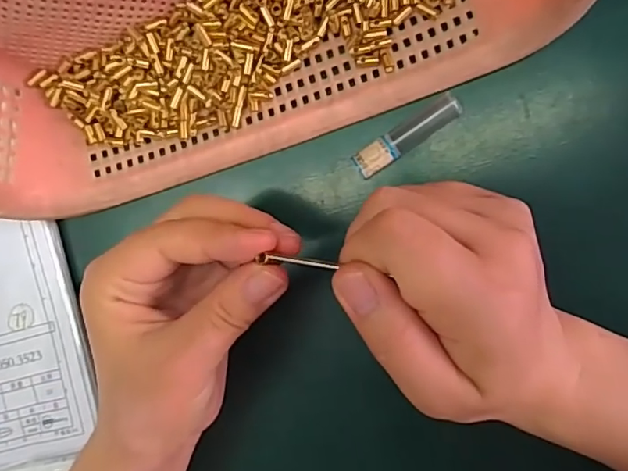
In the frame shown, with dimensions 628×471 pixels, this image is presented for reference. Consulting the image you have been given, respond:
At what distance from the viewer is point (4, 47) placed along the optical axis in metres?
0.25

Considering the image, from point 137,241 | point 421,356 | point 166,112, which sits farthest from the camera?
point 166,112

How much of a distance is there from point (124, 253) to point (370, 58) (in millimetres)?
140

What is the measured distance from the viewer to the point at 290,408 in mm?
294

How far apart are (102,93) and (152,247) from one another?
0.12 meters

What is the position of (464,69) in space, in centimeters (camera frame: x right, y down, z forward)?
(6.9, -7.6, 23.8)

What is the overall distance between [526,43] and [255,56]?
0.12 m

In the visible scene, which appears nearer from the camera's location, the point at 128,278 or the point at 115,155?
the point at 128,278

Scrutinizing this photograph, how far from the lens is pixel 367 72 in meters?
0.25

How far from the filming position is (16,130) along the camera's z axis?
0.857 feet

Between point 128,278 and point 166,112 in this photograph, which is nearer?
point 128,278

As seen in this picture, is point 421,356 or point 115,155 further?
point 115,155

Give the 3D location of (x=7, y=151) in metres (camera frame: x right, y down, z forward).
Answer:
(-0.147, -0.041, 0.254)

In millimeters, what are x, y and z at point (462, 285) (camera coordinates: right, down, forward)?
(43, 14, 152)

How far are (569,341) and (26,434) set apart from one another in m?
0.28

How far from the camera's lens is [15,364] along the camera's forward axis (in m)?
0.29

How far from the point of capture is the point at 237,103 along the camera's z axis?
0.26m

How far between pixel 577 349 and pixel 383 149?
0.379 ft

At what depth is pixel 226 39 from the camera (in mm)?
244

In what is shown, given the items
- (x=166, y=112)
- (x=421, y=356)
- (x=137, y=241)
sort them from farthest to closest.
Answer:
1. (x=166, y=112)
2. (x=137, y=241)
3. (x=421, y=356)

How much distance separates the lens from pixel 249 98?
0.841ft

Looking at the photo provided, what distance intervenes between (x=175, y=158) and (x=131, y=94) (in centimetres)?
3.8

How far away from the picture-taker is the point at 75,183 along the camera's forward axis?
0.27m
